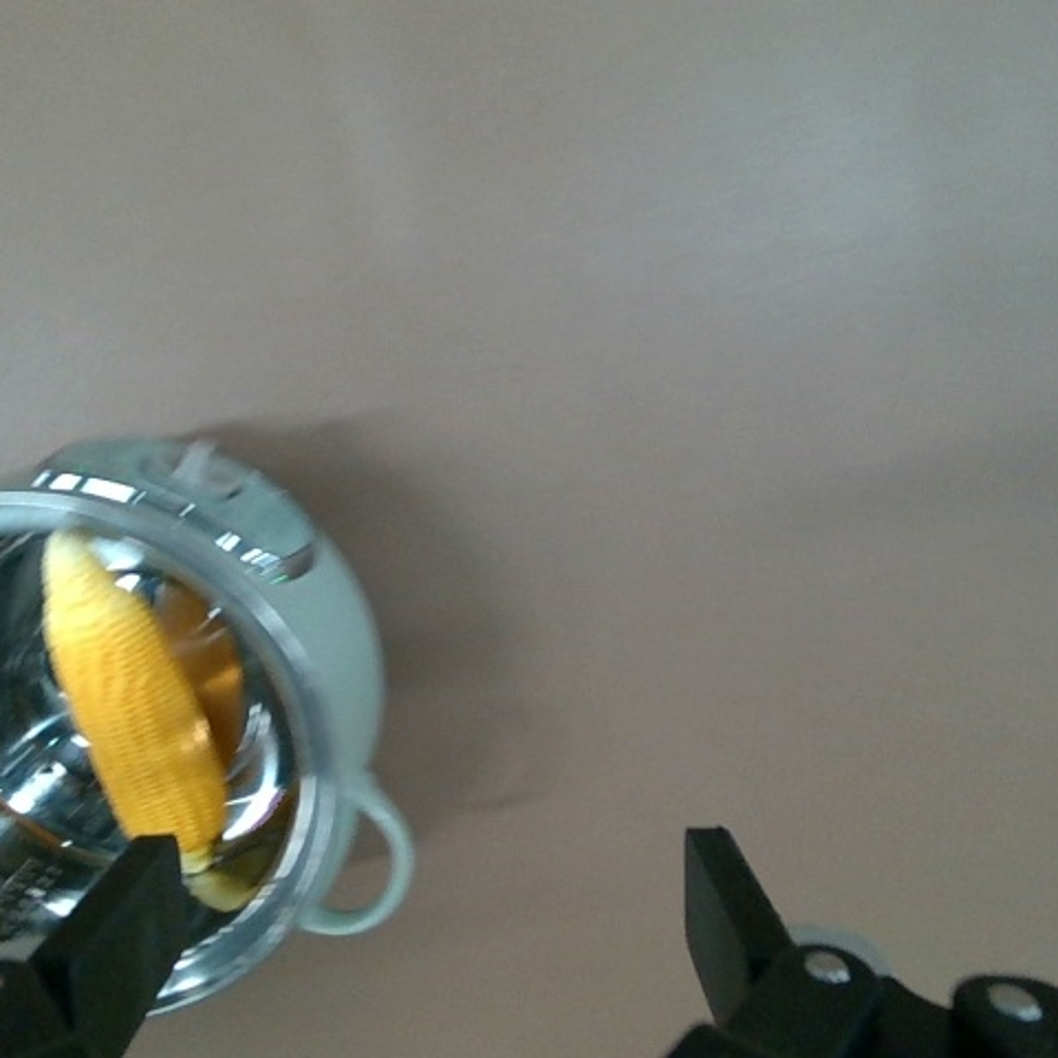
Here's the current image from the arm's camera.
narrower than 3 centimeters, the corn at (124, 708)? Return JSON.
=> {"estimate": false}
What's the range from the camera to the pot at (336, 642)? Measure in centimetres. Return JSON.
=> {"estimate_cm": 36.3}
